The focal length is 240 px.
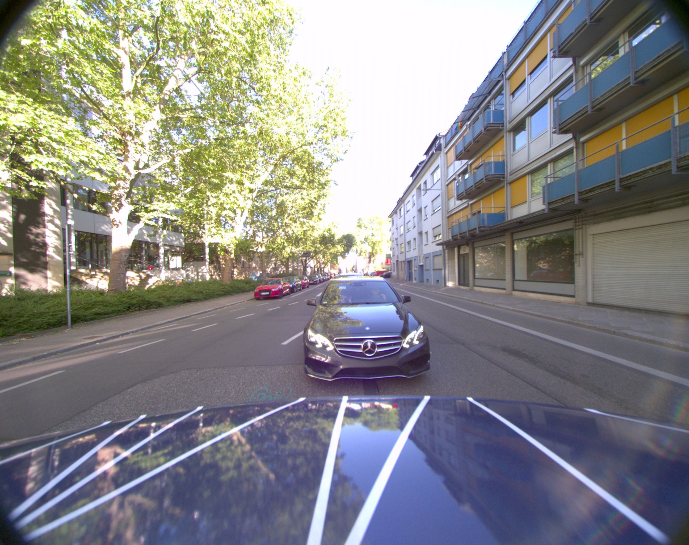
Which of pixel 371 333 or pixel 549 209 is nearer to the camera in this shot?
pixel 371 333

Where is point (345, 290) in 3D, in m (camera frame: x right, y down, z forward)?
(0.00, 0.30, 4.96)

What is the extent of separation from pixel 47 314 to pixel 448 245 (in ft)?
73.7

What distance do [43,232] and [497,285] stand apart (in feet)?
84.5

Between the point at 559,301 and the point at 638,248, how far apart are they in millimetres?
3288

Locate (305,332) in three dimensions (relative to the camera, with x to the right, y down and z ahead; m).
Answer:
(-0.63, 0.89, 3.78)

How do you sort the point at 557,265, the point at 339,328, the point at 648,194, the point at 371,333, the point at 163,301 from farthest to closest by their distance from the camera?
1. the point at 557,265
2. the point at 163,301
3. the point at 648,194
4. the point at 339,328
5. the point at 371,333

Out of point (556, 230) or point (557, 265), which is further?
point (557, 265)

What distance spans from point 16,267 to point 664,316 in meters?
26.1

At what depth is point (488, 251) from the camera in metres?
16.8

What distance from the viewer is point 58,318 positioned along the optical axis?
24.1 feet

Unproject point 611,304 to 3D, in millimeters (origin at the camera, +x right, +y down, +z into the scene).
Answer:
(8879, 970, 8081)

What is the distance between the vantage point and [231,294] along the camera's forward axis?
17.8 meters

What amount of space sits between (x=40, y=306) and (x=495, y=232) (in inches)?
746

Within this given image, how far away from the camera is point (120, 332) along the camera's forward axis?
7.68 metres

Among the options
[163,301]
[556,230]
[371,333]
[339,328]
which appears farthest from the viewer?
[163,301]

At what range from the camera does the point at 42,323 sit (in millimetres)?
7004

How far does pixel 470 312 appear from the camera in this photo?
32.1 feet

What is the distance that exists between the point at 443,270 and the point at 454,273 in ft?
3.15

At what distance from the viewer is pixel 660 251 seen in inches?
267

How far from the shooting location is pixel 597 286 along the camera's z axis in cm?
851

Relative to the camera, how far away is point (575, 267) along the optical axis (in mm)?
9089

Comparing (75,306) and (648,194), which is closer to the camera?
(648,194)
